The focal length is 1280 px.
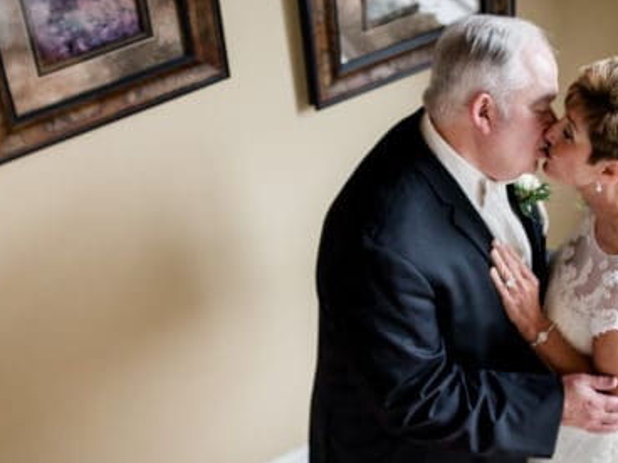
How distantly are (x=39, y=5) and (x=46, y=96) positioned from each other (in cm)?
18

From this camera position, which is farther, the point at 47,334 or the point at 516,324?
the point at 47,334

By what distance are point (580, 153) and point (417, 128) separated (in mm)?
315

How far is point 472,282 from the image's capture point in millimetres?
2216

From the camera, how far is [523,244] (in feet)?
7.70

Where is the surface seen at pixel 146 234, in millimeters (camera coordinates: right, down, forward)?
(-339, 6, 2705)

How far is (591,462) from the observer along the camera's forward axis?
2.34 m

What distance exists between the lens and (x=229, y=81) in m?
2.60

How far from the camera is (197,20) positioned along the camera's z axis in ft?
8.16

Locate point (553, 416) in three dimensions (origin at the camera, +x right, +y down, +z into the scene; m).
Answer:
(0.42, 0.32, 2.17)

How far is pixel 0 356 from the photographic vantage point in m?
2.70

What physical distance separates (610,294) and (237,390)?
1.22 meters

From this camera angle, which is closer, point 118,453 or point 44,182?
point 44,182

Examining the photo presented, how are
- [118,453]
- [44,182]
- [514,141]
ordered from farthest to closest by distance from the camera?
1. [118,453]
2. [44,182]
3. [514,141]

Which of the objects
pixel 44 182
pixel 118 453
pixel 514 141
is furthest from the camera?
pixel 118 453

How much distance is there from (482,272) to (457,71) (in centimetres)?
37

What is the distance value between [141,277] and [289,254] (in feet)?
1.19

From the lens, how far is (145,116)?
2.55m

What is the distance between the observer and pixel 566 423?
2.22 meters

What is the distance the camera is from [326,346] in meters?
2.40

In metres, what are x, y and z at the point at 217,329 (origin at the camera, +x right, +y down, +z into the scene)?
(-0.21, 0.23, 2.96)

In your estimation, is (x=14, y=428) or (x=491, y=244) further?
(x=14, y=428)

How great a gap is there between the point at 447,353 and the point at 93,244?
0.83 m
